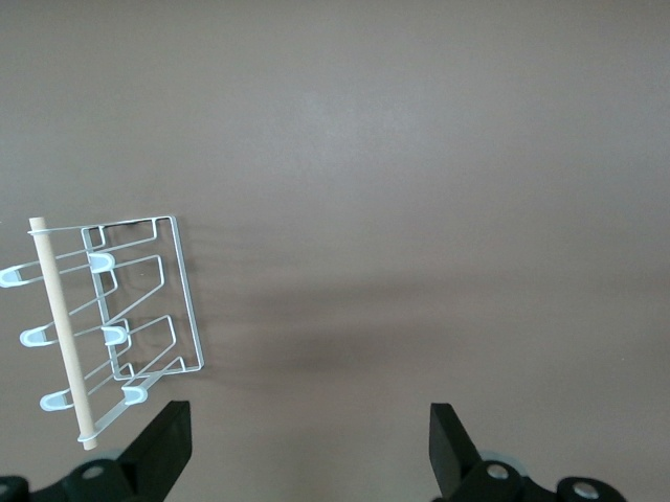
Query: I'd like the distance from the camera to the surface at x=555, y=223.
Result: The surface at x=555, y=223 sits about 54.7 cm away.
Query: The surface at x=574, y=475 is how far from the camera?
Result: Roughly 60.5 cm from the viewpoint.
Query: Please tell me the depth of the surface at x=251, y=465 as seen from the camera.
Result: Around 62.2 cm.
Query: What is the distance between the camera and the surface at x=521, y=393?
Result: It's about 58.8 cm away.
Query: Estimate the camera's range to the surface at x=379, y=248.
Result: 56.1 cm.
Query: How distant is the surface at x=555, y=223 from the surface at x=574, y=475?
Result: Estimated: 38.4 cm.
Query: How much distance separates the camera from the surface at x=138, y=181?
Result: 55.7 cm.
